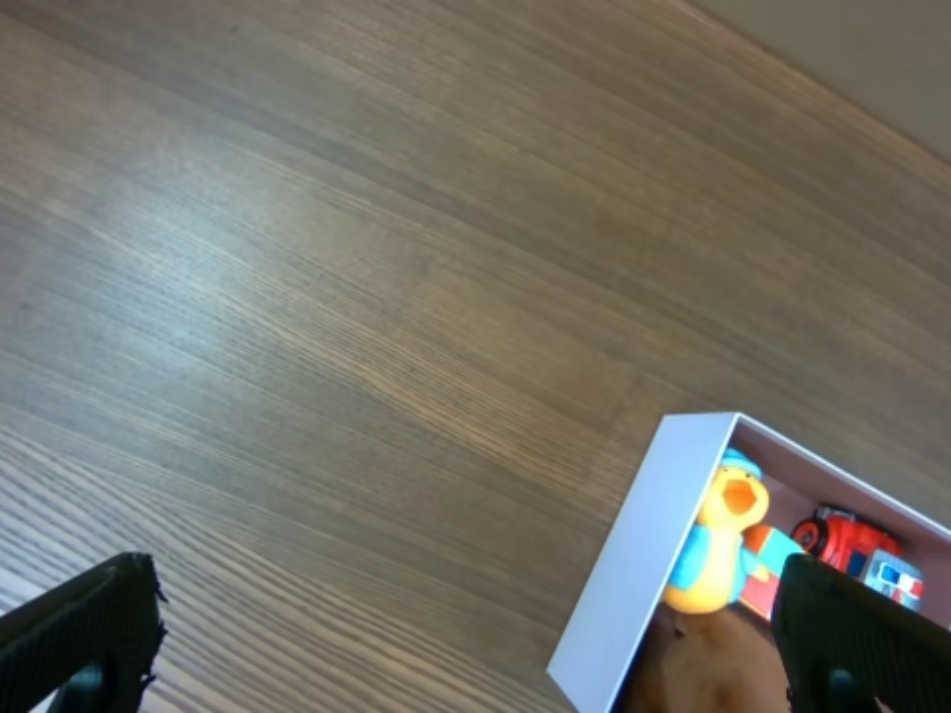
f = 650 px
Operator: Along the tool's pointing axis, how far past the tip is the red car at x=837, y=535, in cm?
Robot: 25.5
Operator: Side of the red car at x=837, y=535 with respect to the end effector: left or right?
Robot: right
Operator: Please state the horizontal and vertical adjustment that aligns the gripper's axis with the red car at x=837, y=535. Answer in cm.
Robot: right 24.1, then down 21.6
